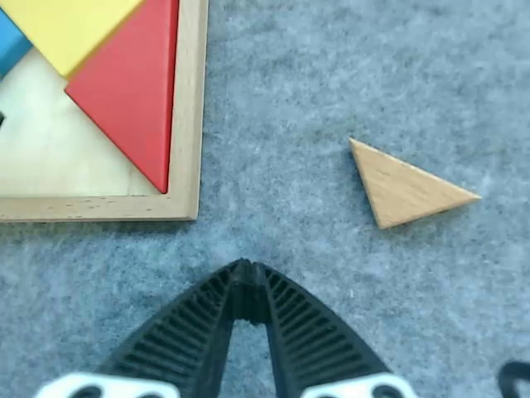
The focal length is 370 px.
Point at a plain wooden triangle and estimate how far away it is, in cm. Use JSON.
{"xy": [402, 188], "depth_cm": 12.6}
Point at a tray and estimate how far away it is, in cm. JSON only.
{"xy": [195, 124], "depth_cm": 14.9}
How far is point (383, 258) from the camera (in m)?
0.132
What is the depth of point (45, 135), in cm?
16.6
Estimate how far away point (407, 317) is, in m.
0.128
